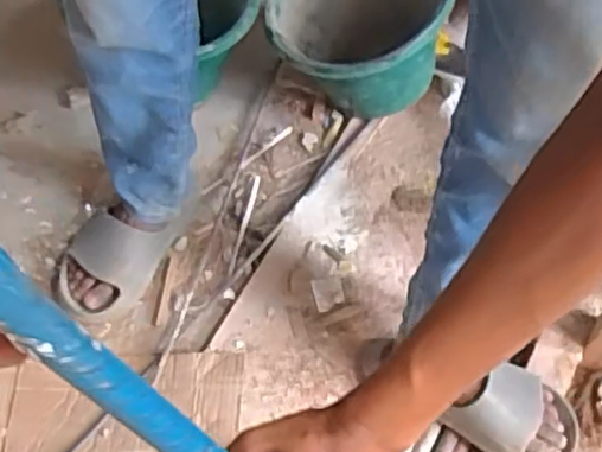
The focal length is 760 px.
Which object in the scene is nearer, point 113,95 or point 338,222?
point 113,95

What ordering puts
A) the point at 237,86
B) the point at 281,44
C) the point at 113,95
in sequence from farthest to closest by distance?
the point at 237,86, the point at 281,44, the point at 113,95

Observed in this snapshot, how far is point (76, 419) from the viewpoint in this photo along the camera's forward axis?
3.101 feet

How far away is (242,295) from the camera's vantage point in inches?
41.20

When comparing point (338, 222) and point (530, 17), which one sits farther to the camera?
point (338, 222)

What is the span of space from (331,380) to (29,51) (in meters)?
0.781

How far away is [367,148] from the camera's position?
3.929 ft

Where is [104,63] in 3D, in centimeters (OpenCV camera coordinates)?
(-19.5, -15.8, 77.9)

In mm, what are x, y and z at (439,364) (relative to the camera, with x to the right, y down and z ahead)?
(77, 78, 417)

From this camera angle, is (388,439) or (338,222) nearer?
(388,439)

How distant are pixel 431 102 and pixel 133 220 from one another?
51.6 centimetres

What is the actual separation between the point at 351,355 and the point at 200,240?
276mm

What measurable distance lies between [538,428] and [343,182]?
1.531ft

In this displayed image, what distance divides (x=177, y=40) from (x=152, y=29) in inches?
1.66

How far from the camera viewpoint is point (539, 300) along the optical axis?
377 millimetres

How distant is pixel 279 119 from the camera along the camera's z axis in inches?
48.28

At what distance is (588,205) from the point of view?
0.348 m

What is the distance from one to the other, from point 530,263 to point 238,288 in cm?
71.1

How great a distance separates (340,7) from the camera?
1.251 metres

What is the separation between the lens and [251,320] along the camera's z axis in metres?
1.024

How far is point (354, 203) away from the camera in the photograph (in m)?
1.145

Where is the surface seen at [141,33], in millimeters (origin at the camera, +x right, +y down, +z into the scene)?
(-143, -169, 707)

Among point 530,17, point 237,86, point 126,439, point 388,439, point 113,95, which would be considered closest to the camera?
point 388,439
